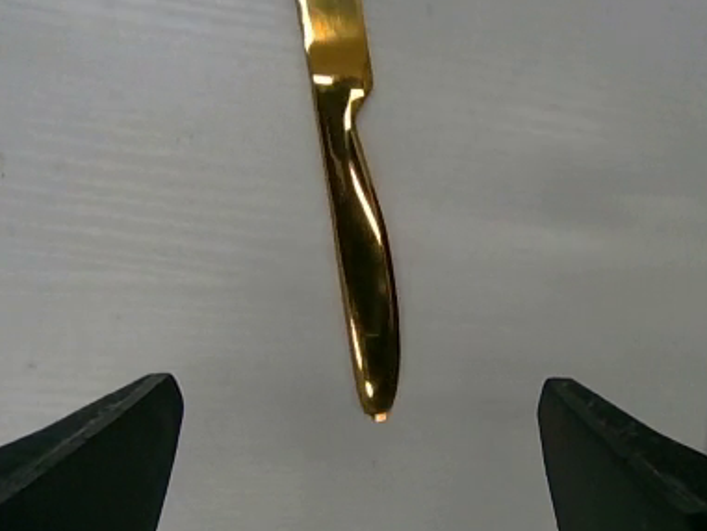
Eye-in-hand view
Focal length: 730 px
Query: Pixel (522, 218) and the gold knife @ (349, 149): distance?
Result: About 2.3 in
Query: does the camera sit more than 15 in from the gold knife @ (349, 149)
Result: No
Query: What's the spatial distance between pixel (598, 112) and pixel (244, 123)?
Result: About 4.3 in
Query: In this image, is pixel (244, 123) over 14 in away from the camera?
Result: No
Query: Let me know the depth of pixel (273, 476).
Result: About 9.4 in
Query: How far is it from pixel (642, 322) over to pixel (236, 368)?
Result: About 5.4 in
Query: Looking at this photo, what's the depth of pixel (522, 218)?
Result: About 9.1 in
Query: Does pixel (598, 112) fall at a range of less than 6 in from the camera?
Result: No
